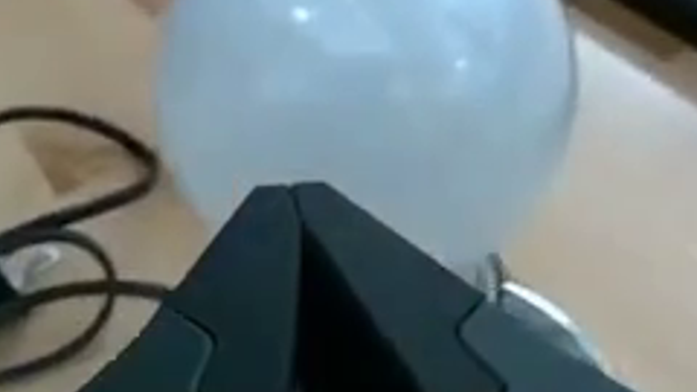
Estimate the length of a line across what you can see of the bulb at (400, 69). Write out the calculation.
Actual size ≈ 6.0 cm
Edges: (163, 24), (571, 102)
Size in pixels = √((571 - 163)² + (102 - 24)²) = 415 px
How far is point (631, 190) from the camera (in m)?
0.27
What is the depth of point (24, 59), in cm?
37.3
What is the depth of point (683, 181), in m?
0.27
